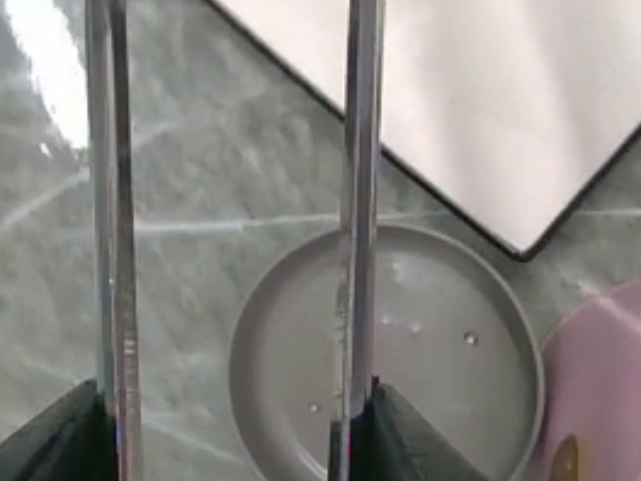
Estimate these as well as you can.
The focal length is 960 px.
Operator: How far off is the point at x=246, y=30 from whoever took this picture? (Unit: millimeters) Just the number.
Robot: 336
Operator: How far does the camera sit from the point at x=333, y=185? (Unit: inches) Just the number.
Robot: 14.0
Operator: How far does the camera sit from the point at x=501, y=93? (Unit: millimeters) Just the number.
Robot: 334
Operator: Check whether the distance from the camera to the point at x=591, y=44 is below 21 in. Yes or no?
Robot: Yes
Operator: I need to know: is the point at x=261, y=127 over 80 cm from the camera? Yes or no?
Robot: No
